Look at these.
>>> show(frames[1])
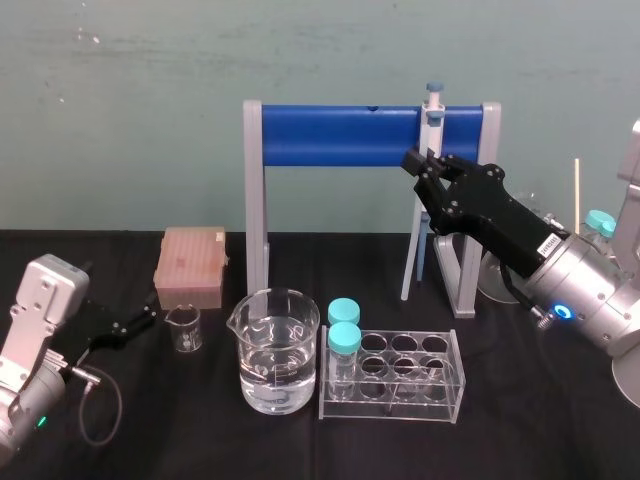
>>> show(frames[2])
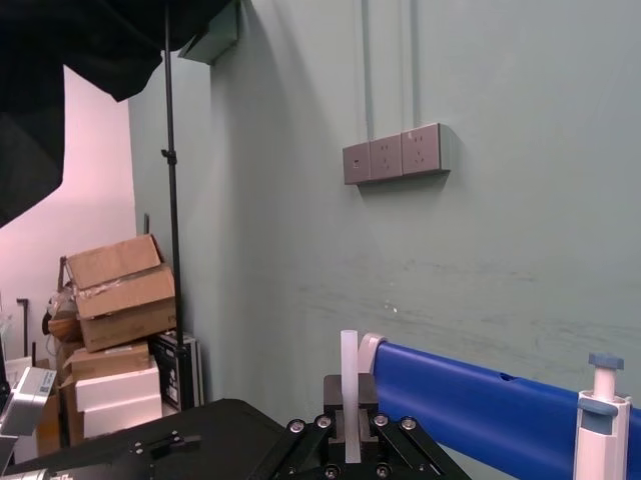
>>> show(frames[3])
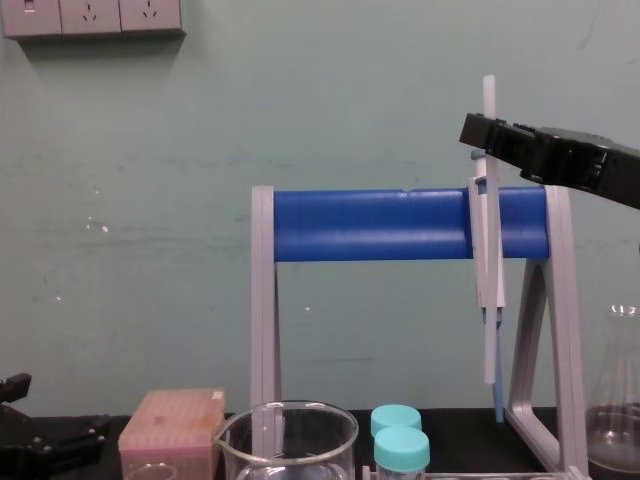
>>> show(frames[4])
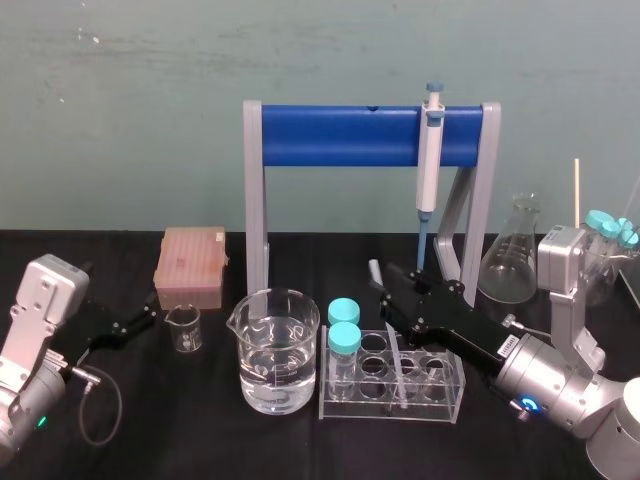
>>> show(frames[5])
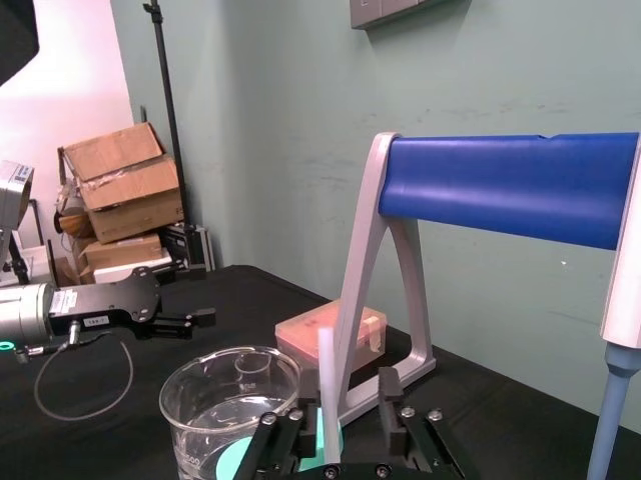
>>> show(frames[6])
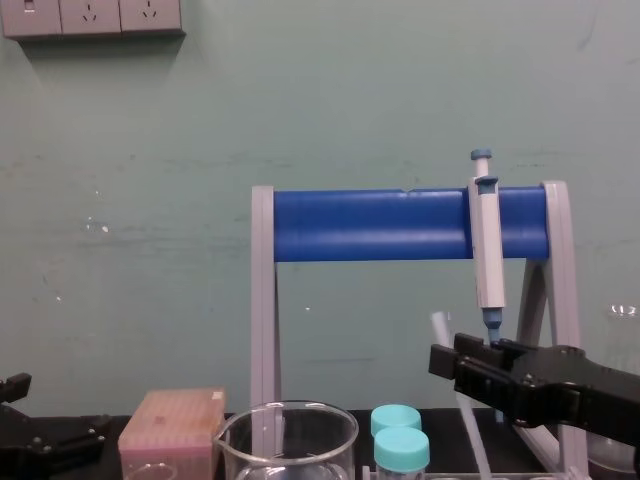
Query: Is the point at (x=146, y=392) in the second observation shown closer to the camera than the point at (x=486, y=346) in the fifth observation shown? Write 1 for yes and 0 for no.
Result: 0
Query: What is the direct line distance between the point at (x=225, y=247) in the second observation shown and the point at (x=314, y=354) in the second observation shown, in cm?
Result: about 59.7 cm
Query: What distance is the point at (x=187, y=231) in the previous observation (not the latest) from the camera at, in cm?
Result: about 123.9 cm
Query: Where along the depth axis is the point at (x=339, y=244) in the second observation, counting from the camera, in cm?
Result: about 100.0 cm
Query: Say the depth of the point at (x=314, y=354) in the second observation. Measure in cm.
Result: about 111.6 cm
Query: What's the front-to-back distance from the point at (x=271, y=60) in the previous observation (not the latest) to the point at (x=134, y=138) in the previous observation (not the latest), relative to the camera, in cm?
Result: about 55.3 cm
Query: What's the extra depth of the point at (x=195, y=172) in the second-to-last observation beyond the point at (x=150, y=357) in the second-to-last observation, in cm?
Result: about 121.2 cm
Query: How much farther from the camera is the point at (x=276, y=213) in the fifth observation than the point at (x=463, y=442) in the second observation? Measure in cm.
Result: 96.4 cm
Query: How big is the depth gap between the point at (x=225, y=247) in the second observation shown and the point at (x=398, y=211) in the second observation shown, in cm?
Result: about 64.7 cm
